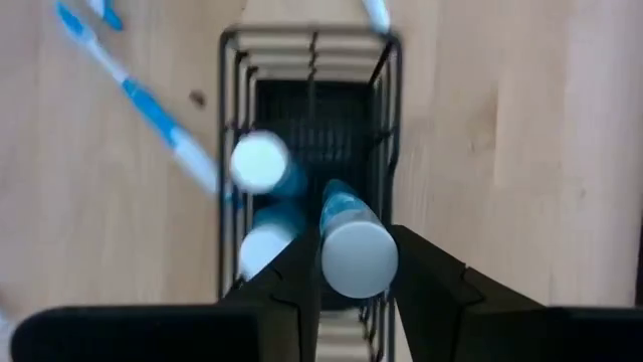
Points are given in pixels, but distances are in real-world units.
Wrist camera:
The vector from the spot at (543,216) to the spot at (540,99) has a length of 8.5 centimeters.
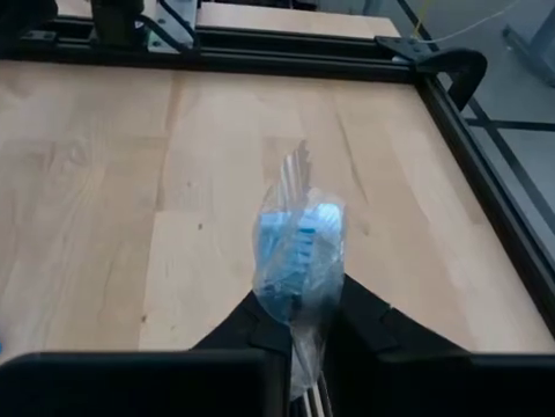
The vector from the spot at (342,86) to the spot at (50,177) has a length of 33.4 centimeters.
